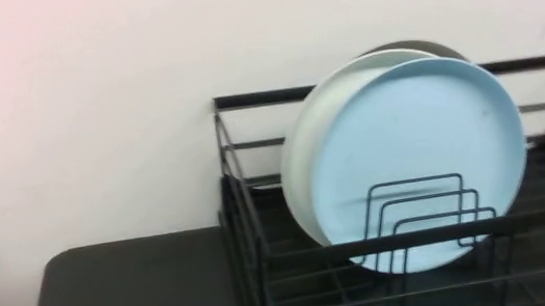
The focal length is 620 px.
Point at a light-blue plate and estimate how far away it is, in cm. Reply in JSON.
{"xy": [437, 117], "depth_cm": 57.1}
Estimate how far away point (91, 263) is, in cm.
68.0
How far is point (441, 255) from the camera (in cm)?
60.9
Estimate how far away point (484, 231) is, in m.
0.443
